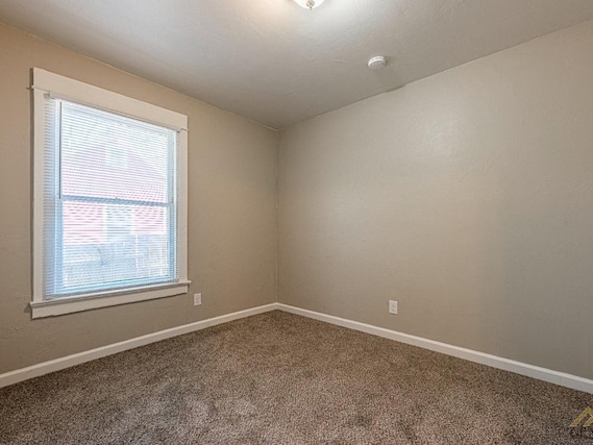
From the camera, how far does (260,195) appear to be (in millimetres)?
3522

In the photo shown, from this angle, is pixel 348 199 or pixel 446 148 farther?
pixel 348 199

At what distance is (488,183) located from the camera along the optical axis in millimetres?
2222

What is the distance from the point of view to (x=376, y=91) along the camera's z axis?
2755 millimetres

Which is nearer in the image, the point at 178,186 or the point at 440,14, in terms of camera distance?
the point at 440,14

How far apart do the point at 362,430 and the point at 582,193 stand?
6.48 ft

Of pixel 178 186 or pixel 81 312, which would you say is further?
pixel 178 186

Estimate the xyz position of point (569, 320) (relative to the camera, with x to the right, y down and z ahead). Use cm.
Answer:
(176, 63, 193)

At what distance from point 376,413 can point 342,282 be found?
1530mm

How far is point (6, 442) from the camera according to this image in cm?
129

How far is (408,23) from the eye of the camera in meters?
1.87

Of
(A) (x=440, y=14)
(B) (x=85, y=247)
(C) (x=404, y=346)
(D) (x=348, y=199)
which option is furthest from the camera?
(D) (x=348, y=199)

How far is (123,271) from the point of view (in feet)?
7.71

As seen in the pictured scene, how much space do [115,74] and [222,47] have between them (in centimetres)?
100

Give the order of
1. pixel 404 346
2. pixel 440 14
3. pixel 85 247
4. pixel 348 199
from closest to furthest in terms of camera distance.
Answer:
pixel 440 14, pixel 85 247, pixel 404 346, pixel 348 199

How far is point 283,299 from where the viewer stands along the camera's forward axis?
3.63 metres

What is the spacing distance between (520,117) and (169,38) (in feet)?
8.28

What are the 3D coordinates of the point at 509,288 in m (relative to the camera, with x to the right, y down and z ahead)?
(1.53, 0.47, 2.13)

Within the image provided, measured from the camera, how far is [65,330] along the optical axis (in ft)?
6.64

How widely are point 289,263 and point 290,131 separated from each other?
1.66m

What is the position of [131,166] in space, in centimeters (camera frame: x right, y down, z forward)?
(-142, -48, 240)

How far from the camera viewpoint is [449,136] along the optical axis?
7.90ft

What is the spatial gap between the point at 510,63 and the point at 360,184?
144 centimetres
